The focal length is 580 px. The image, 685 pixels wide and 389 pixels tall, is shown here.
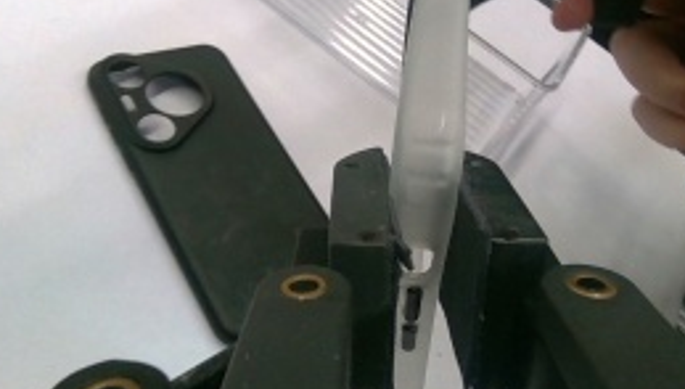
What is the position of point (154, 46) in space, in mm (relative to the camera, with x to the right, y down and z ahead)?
(-106, -84, 326)

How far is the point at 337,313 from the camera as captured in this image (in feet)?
0.218

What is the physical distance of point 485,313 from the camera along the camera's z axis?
7.8cm

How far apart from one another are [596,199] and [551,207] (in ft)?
0.144

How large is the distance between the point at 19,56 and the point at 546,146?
32.7 cm

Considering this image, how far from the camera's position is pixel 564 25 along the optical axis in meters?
0.216

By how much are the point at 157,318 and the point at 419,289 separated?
18.0 cm

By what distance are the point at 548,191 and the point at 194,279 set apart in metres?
0.239

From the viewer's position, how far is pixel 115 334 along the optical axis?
0.234 metres

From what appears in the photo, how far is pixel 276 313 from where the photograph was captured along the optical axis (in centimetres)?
6.7

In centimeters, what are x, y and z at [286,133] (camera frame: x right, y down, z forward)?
(-3.1, -3.4, 32.4)

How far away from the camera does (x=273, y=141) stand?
30.5cm

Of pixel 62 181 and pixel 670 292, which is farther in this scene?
pixel 670 292

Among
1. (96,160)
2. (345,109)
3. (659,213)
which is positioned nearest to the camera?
(96,160)

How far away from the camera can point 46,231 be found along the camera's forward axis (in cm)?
24.7

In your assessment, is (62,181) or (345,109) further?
(345,109)

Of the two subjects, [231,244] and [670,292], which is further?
[670,292]

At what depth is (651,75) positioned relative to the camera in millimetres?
218

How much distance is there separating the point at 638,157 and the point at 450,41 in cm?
40.4

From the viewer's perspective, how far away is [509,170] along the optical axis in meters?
0.372

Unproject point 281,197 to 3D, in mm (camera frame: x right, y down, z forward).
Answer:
(-30, 1, 287)

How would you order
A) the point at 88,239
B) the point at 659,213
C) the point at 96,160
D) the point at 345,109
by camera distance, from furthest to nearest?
the point at 659,213, the point at 345,109, the point at 96,160, the point at 88,239

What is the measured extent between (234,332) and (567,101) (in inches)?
12.74
